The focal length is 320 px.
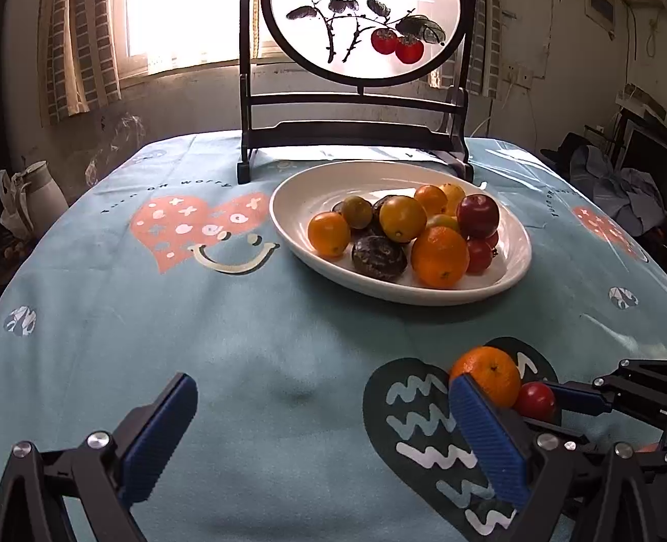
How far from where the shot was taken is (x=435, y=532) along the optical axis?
10.8 centimetres

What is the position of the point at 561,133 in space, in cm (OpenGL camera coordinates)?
(105.5, 64.8, -106.5)

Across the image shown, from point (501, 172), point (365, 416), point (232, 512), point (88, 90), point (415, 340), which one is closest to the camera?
point (232, 512)

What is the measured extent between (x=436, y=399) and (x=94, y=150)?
1309mm

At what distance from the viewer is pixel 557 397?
0.487ft

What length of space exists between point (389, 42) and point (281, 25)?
160mm

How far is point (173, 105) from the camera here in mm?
871

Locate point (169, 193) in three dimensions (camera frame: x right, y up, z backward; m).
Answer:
(-0.201, 0.098, -0.343)

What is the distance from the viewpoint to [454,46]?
356mm

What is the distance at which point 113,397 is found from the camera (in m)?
0.146

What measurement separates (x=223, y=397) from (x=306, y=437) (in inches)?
2.10

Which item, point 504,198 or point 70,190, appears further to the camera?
point 70,190

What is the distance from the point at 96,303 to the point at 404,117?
112.5 cm

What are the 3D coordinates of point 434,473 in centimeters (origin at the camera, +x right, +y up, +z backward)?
(5.5, -10.6, -13.5)

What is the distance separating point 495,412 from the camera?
0.270ft

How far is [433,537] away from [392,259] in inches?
7.35

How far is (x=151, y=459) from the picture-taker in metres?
0.067

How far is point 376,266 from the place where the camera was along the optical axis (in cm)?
22.9

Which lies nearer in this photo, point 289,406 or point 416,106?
point 289,406

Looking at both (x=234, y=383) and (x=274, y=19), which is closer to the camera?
(x=234, y=383)

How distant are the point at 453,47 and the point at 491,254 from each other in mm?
340

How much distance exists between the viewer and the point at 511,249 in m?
0.270

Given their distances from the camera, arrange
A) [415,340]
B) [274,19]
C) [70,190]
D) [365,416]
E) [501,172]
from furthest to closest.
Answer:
1. [70,190]
2. [501,172]
3. [274,19]
4. [415,340]
5. [365,416]
